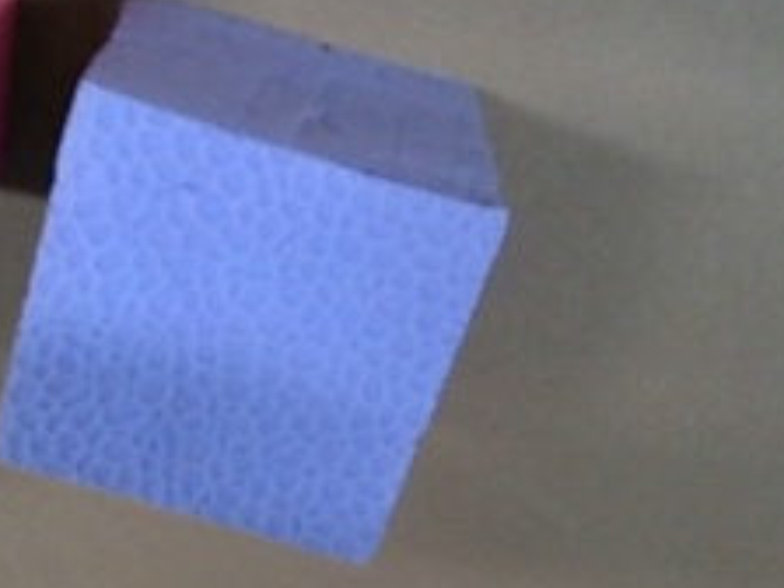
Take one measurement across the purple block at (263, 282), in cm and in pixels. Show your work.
Real span ≈ 5.9 cm
Endpoints: (47, 221), (464, 340)
Span in the image = sqrt((464 - 47)^2 + (340 - 221)^2) = 434 px
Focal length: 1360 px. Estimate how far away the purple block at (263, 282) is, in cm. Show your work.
Distance from the camera = focal length * real span / span in the image = 1360 * 5.9 / 434 = 18.5 cm
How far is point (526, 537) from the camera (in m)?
0.271
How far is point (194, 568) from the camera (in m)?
0.281
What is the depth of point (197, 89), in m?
0.188
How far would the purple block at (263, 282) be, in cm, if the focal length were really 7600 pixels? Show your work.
Distance from the camera = focal length * real span / span in the image = 7600 * 5.9 / 434 = 103.3 cm
